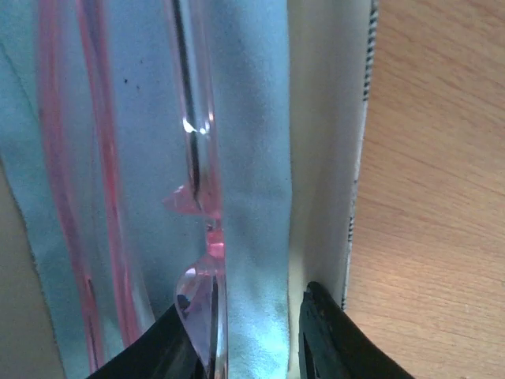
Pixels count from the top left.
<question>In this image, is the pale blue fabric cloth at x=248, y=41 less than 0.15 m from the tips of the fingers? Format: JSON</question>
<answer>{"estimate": true}</answer>
